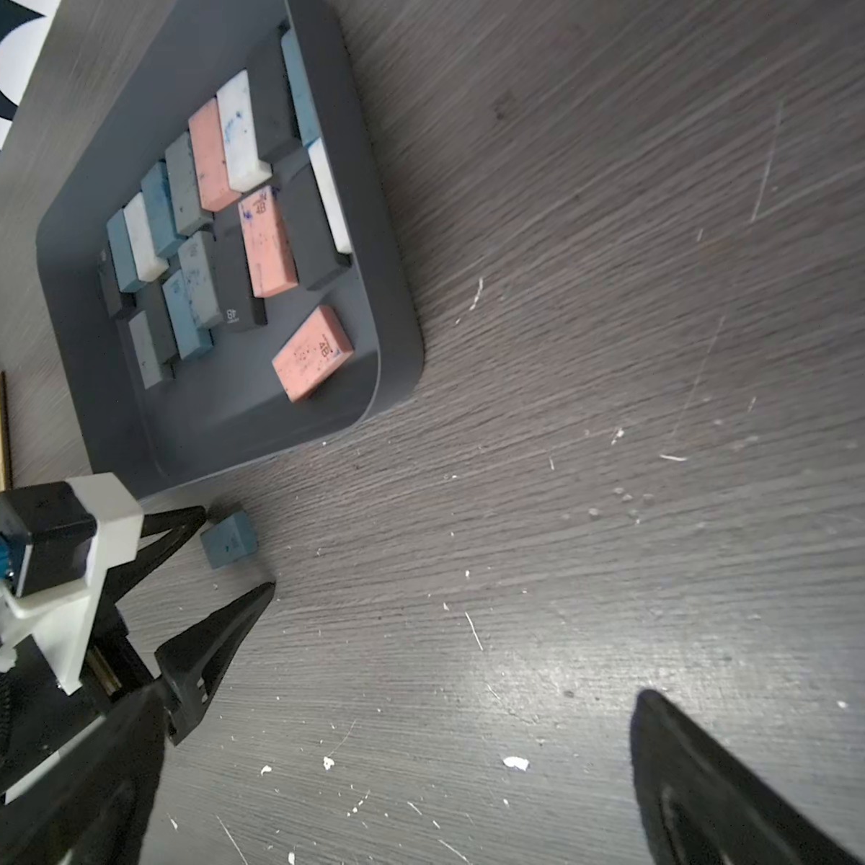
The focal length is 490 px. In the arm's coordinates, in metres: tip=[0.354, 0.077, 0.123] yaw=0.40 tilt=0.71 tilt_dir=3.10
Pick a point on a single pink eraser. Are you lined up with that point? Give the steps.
Single pink eraser: at (312, 352)
Going straight down, the gripper lands at: (594, 537)
Error right in the image ≈ -0.133 m
Error up in the image ≈ 0.062 m
Image right, in the arm's axes = (cos(yaw), sin(yaw)) = (cos(0.40), sin(0.40)) = (0.921, 0.389)
Image up, in the arm's axes = (-sin(yaw), cos(yaw)) = (-0.389, 0.921)
Move = error right × image right + error up × image up = -0.133 × (0.921, 0.389) + 0.062 × (-0.389, 0.921) = (-0.147, 0.005) m
New position = tip + move = (0.354, 0.077) + (-0.147, 0.005) = (0.207, 0.082) m
Distance to move = √((-0.147)² + 0.005²) = 0.147 m
Lined up (within 0.02 m)? 0.147 ≥ 0.02, so no
